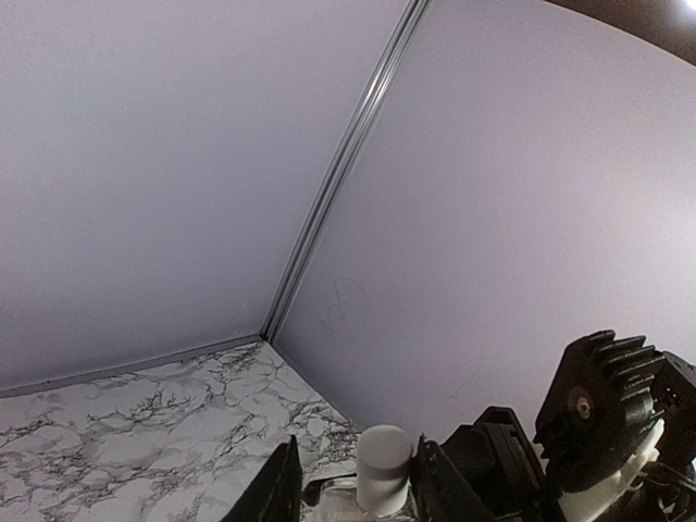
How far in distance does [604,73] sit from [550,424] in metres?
0.636

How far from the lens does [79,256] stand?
1.447 ft

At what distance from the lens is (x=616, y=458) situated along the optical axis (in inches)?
3.24

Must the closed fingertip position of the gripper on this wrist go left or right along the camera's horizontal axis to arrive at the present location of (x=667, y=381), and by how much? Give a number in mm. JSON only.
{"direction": "right", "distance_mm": 88}

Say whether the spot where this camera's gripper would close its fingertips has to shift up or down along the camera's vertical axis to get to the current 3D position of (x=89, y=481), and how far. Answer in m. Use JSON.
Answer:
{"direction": "down", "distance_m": 0.247}

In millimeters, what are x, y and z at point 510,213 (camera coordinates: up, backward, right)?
(93, -589, 267)

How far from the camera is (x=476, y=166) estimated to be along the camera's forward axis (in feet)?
2.027

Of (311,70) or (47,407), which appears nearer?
(47,407)

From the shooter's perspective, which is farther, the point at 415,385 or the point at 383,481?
the point at 415,385

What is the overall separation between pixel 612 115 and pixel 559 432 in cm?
59.8

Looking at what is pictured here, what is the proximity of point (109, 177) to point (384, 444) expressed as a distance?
0.512 meters

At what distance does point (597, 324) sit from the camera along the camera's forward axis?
51.2cm

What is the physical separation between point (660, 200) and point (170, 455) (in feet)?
2.879

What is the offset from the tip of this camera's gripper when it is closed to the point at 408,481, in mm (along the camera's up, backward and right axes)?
(-10, -2, 15)

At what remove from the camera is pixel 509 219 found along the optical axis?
0.591m

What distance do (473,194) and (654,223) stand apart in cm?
32.4

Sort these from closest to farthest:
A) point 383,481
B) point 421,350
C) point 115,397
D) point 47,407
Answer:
point 383,481 < point 47,407 < point 115,397 < point 421,350

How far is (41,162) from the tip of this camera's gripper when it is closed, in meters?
0.501

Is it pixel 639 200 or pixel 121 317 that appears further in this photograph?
pixel 121 317

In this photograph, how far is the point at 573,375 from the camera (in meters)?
0.098

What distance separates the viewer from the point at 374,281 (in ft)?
2.459

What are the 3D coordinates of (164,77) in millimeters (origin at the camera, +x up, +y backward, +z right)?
(258, -408, -259)

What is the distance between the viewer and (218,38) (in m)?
0.429

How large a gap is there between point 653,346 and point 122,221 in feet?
1.953

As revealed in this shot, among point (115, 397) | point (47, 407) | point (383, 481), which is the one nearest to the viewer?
point (383, 481)

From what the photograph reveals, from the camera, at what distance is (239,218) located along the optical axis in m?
0.657

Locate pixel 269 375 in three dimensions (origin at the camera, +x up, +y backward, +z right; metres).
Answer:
(-0.233, -0.759, -0.186)
